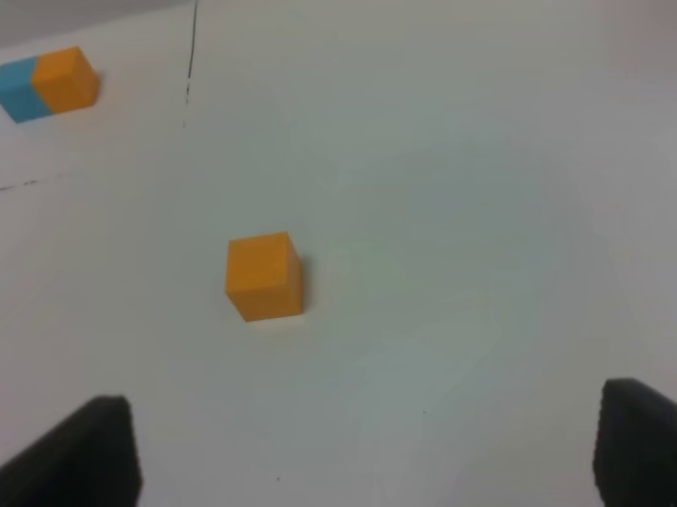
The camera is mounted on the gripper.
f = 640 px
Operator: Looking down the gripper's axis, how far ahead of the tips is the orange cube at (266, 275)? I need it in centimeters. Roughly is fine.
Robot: 22 centimeters in the pointing direction.
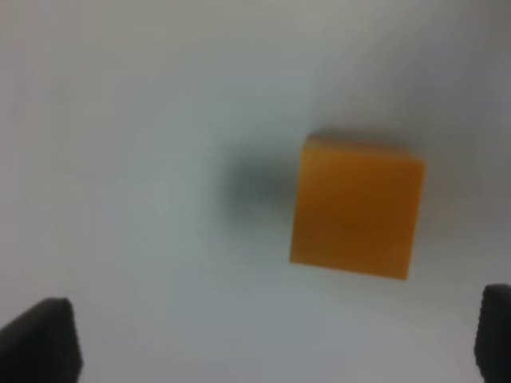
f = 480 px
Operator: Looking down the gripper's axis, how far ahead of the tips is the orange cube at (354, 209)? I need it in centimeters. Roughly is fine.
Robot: 5 centimeters in the pointing direction.
